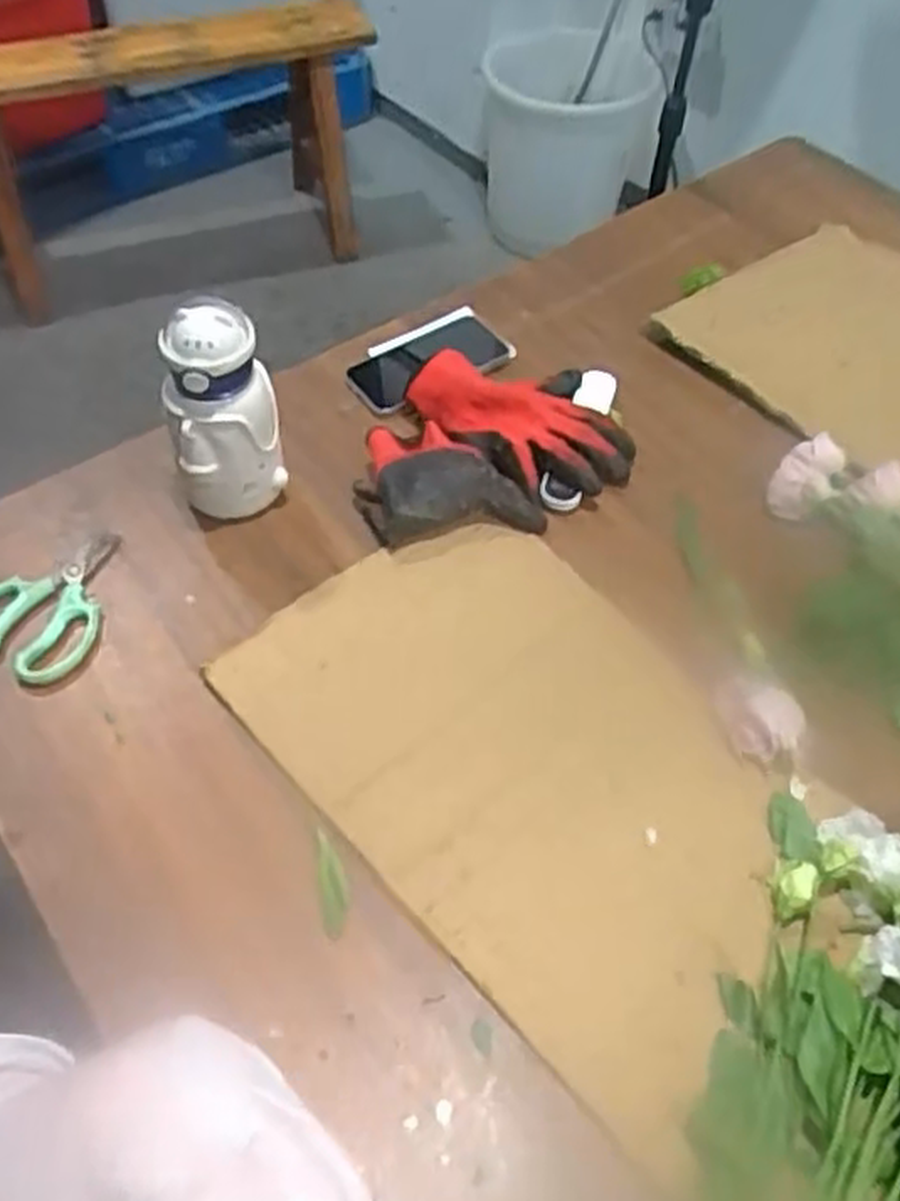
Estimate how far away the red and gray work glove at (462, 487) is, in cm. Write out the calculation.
Edge pixels: (355, 484), (546, 525)
Real size: about 16.8 cm
Size in pixels = sqrt((546 - 355)^2 + (525 - 484)^2) = 195 px
Focal length: about 1000 px
Depth = focal length * real size / size in pixels = 1000 * 16.8 / 195 = 86.2 cm
